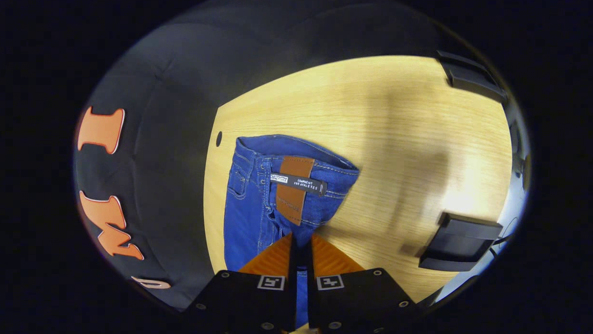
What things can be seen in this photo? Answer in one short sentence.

A pair of jeans with a tag on a wooden table, two black objects at the table's edge, orange letters on a dark surface, and the gripper's fingers.

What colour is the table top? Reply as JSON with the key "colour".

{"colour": "light brown"}

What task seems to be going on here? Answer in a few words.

Handling or folding a garment

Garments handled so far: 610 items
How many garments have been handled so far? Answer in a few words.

610 items

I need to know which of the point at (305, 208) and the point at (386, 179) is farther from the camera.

The point at (305, 208)

